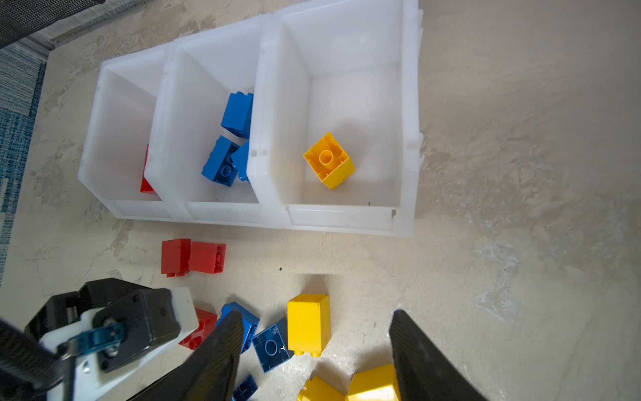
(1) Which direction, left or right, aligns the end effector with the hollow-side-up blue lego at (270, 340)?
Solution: left
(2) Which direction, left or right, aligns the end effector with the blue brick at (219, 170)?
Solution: left
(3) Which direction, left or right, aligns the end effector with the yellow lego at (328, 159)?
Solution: right
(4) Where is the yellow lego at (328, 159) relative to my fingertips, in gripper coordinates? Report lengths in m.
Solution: right by 0.01; up by 0.02; forward by 0.14
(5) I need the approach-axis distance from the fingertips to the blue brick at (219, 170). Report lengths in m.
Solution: 0.18
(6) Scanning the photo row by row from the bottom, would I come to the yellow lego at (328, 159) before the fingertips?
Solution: no
